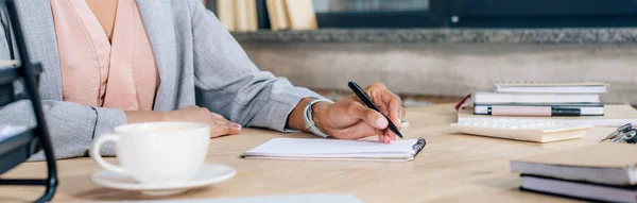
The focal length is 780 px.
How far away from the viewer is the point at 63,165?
1.06 meters

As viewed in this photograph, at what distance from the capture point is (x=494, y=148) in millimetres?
1161

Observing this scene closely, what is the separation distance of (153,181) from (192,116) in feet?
2.09

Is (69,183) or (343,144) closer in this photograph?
(69,183)

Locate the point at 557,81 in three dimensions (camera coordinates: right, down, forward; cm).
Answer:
(66, -6, 215)

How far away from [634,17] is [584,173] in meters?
1.57

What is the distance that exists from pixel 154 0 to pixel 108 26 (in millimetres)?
101

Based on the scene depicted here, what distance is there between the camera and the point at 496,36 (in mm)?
2191

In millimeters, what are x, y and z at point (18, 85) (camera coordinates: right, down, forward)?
(-495, -26, 1296)

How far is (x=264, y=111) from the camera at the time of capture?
4.91 feet

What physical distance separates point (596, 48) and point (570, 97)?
0.63m

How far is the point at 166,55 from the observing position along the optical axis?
1539mm

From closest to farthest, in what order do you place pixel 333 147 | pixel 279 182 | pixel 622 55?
pixel 279 182 < pixel 333 147 < pixel 622 55

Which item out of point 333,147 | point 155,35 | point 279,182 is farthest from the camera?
point 155,35

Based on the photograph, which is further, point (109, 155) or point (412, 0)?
point (412, 0)

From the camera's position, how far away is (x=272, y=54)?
270 centimetres

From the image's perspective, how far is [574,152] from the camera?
2.70 feet

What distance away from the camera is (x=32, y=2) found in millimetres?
1338

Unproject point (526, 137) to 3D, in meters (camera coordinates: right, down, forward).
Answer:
(0.32, 0.06, 1.22)

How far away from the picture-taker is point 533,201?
771 millimetres

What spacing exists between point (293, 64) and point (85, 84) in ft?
4.03

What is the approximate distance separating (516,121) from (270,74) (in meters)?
0.53

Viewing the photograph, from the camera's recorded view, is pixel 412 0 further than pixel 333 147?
Yes
